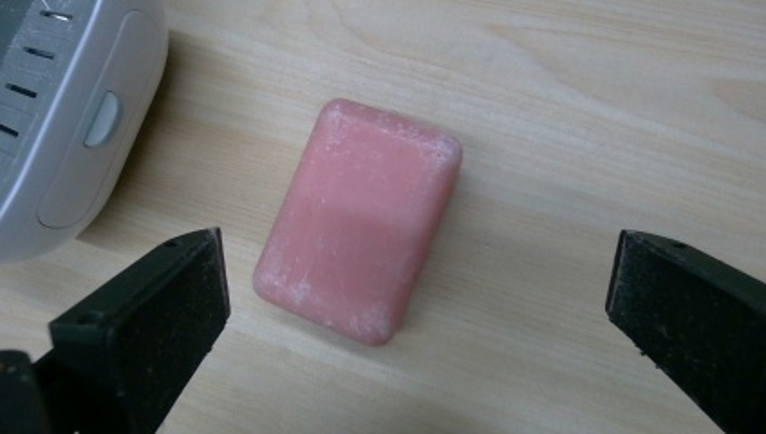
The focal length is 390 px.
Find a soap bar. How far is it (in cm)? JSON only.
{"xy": [360, 219], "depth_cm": 13.1}
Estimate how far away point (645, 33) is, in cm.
15.3
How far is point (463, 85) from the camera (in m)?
0.160
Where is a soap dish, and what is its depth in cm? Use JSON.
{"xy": [55, 116], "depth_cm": 12.1}
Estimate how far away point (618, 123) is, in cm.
15.0
